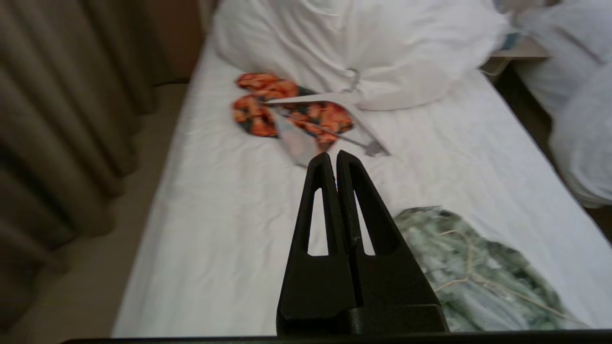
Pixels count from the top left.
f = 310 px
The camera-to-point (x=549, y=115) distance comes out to 5.0 feet.
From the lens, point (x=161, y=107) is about 6.8 feet away.
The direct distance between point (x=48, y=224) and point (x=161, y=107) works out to 3.5 feet.
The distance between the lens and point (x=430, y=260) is 2.2 feet.
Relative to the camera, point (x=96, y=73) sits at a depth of 4.7 feet.
